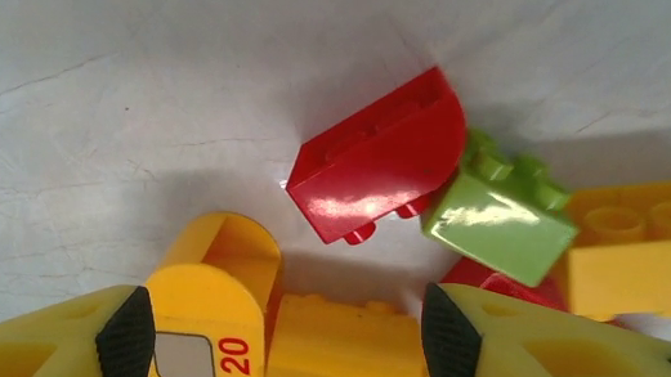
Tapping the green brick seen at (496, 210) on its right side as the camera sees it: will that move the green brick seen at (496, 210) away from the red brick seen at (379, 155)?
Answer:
no
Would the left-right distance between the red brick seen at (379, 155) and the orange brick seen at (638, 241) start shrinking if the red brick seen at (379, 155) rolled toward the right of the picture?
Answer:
yes
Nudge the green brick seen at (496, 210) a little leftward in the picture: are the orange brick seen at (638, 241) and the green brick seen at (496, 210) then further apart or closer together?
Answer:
further apart
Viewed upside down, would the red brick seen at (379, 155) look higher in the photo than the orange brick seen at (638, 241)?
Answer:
no
